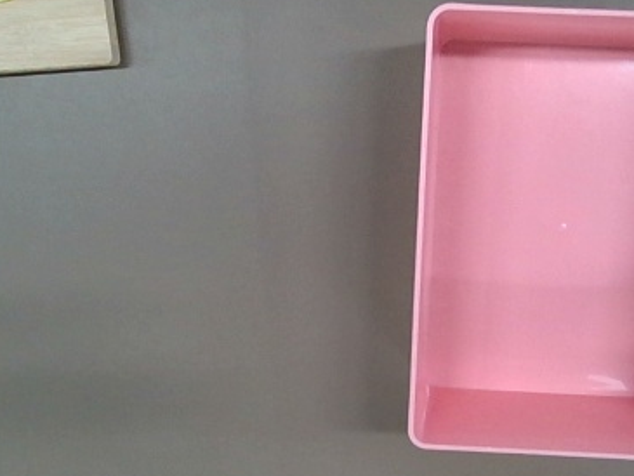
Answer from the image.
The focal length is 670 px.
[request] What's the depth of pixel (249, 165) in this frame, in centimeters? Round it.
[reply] It's about 59 cm away.
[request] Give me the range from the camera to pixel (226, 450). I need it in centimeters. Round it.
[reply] Approximately 64 cm.
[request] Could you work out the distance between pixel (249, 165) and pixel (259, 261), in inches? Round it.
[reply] They're about 3 in apart.
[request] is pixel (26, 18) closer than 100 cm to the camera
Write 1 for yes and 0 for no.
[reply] 1
